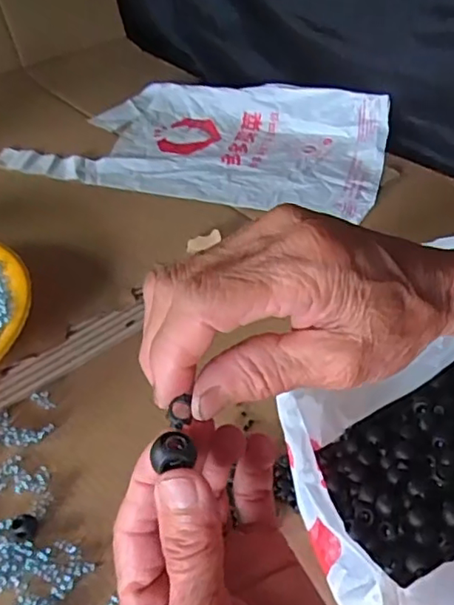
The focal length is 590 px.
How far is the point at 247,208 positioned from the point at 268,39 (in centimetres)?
31.2

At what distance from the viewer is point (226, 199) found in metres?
0.668

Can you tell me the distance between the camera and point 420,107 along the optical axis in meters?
0.694

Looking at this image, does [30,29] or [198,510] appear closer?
[198,510]

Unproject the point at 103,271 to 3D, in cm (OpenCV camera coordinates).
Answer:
(-12.2, -3.1, 59.0)

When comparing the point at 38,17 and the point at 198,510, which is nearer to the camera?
the point at 198,510

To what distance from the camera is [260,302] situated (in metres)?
0.180

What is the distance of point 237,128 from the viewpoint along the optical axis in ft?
2.578

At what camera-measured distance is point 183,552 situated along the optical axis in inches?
7.59

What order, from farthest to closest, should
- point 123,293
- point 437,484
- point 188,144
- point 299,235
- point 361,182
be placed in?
point 188,144, point 361,182, point 123,293, point 437,484, point 299,235

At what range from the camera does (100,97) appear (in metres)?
0.944

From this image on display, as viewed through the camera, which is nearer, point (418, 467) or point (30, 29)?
point (418, 467)

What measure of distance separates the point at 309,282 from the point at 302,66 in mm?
699

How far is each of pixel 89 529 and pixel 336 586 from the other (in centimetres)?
16.6

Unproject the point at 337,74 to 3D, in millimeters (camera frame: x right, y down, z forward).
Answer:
(146, -301, 766)

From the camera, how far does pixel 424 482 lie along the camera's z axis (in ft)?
1.213

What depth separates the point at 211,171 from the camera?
2.321ft

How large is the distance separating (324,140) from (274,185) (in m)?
0.123

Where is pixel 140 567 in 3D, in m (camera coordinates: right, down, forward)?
(-0.031, 0.094, 0.212)

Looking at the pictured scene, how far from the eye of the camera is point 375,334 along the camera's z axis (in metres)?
0.191

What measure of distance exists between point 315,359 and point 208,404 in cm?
3.8

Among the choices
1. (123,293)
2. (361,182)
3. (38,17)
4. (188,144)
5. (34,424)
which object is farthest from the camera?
(38,17)

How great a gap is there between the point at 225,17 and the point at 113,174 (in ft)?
1.078
